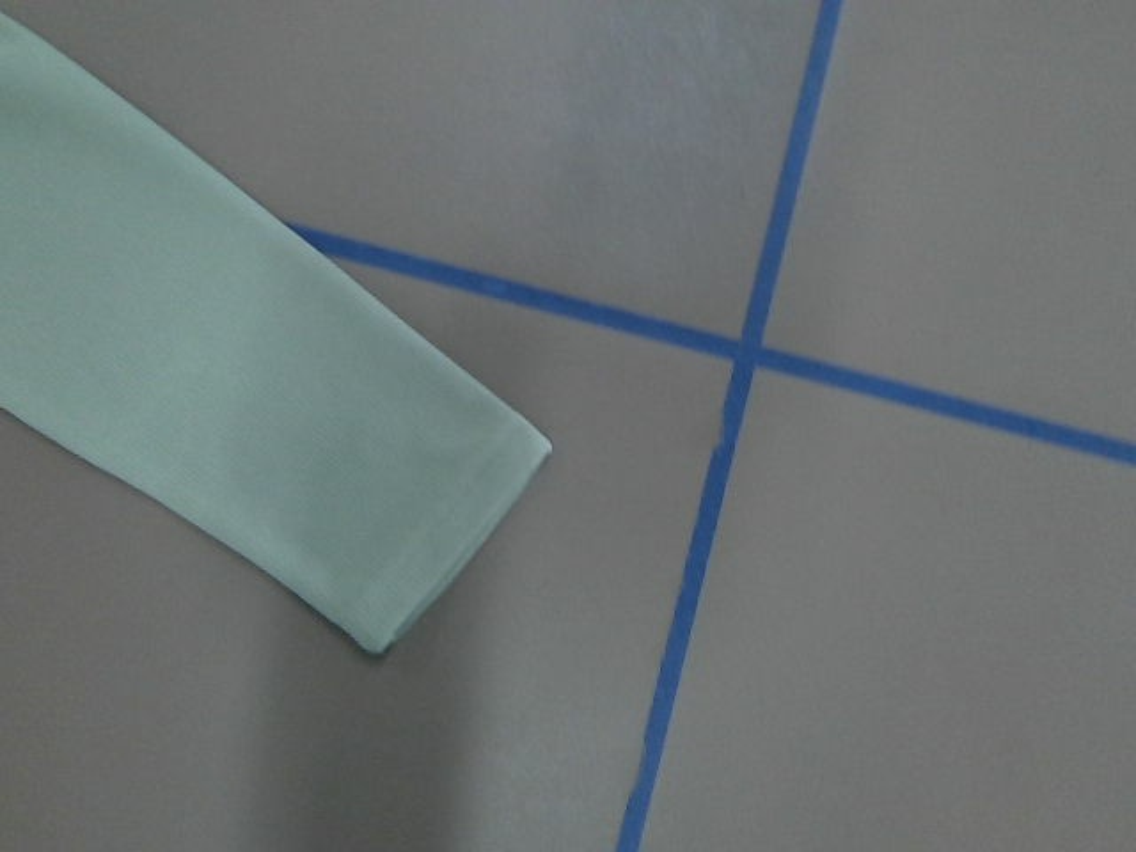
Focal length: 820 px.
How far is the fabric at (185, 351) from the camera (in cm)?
37.0
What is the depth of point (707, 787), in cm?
37.5
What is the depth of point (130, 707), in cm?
36.7
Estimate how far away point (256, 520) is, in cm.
37.1
